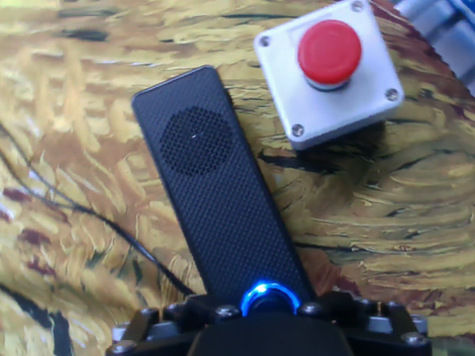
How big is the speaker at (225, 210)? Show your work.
Real span ~ 13.6 cm
Endpoints: (169, 80), (257, 283)
Apparent span = sqrt((257 - 169)**2 + (283 - 80)**2) = 221 px
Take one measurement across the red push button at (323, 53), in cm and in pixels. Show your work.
Real span ~ 3.2 cm
Endpoints: (298, 53), (360, 53)
Apparent span = 360 - 298 = 62 px
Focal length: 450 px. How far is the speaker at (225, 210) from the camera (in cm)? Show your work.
Distance from the camera = focal length * real span / apparent span = 450 * 13.6 / 221 = 27.7 cm
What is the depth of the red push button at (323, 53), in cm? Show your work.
Distance from the camera = focal length * real span / apparent span = 450 * 3.2 / 62 = 23.2 cm
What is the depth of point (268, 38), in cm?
26.5
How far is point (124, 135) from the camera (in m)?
0.335
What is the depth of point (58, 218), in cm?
33.2
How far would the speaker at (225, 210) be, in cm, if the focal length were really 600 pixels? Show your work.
Distance from the camera = focal length * real span / apparent span = 600 * 13.6 / 221 = 36.9 cm
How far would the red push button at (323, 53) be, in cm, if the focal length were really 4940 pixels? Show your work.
Distance from the camera = focal length * real span / apparent span = 4940 * 3.2 / 62 = 255.0 cm
